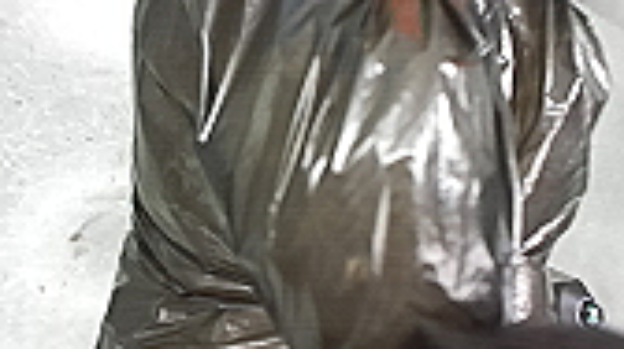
Q1. How far does the spot at pixel (57, 20) lie from the point of view of this shot?
A1. about 50.1 centimetres

Q2. Is distance camera to the spot at pixel (72, 72) smaller than 96 centimetres?
A2. yes

Q3. Along the viewing direction, how far away is the spot at pixel (113, 105)?
A3. about 52.9 centimetres

Q4. Estimate the camera's range to the spot at pixel (529, 146).
A4. about 14.2 centimetres

Q5. depth from camera for the spot at pixel (31, 161)
A5. about 47.9 centimetres

Q6. Does the spot at pixel (39, 161) appear closer to the camera than the spot at pixel (221, 313) in this picture?
A6. no

Q7. Based on this photo, what's the distance between the spot at pixel (529, 146) and the spot at pixel (113, 105)?
A7. about 56.7 centimetres

